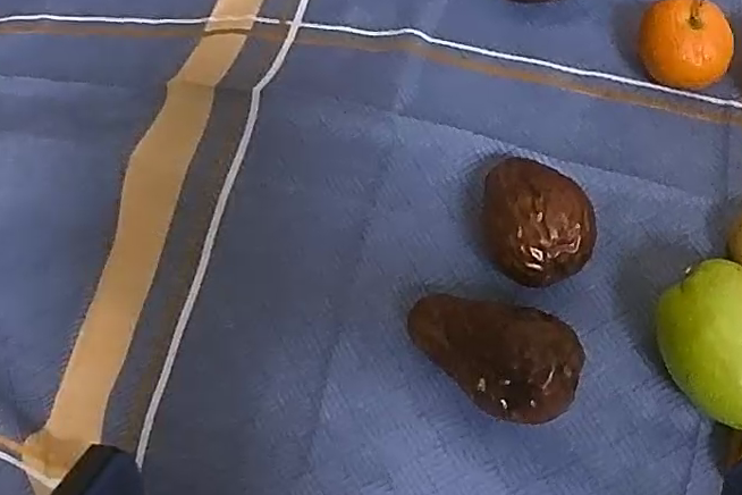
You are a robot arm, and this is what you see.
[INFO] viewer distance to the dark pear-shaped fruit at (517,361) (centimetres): 18.7
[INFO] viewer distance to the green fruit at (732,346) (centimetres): 17.0
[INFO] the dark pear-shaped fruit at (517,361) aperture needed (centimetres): 3.1
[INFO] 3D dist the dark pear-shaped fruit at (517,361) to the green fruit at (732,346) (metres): 0.059
